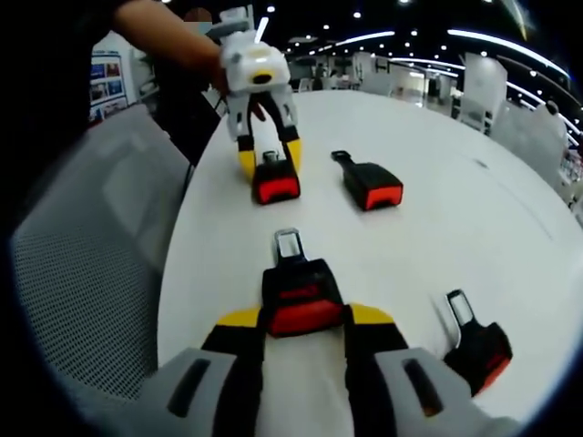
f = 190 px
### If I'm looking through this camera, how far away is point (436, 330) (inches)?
About 3.7 inches.

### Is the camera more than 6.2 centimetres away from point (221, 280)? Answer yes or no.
Yes.

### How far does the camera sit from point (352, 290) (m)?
About 0.131 metres.

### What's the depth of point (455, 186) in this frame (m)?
About 0.217 metres.

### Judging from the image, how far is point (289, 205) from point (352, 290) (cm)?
About 11.8 centimetres.

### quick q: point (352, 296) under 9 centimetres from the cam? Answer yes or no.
No.

